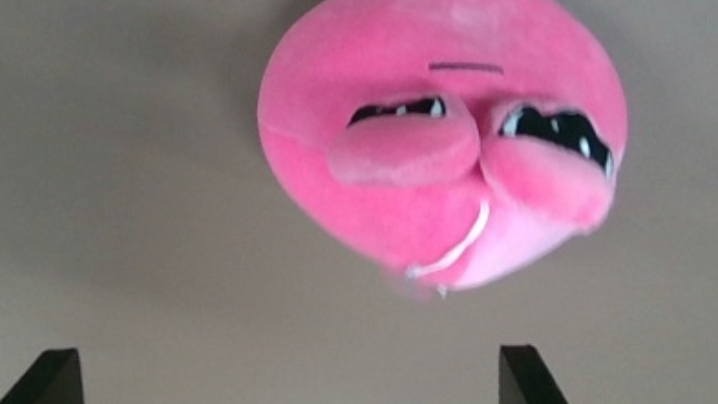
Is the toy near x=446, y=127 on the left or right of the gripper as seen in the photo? Right.
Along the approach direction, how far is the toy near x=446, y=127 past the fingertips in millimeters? Approximately 106 millimeters.
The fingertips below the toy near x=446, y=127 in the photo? Yes.
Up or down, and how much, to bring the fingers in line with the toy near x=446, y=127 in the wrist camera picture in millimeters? Up 38 millimeters.
